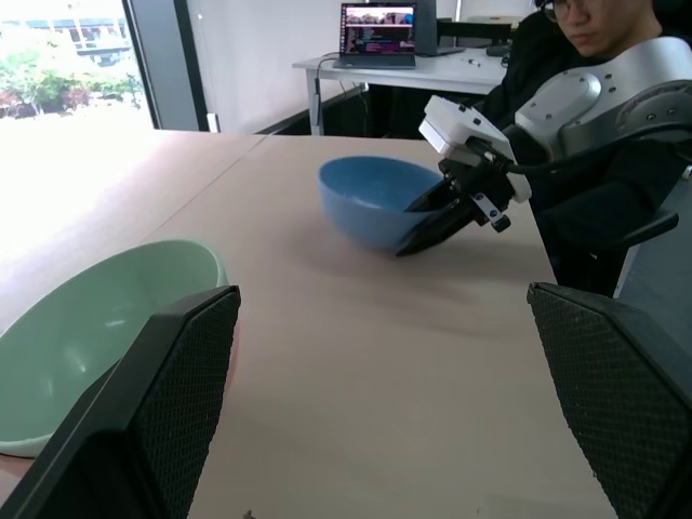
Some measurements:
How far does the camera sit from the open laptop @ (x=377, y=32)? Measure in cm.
Around 145.6 cm.
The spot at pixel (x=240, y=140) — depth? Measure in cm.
Around 66.6 cm.
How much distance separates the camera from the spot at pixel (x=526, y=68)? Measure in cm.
Around 87.4 cm.
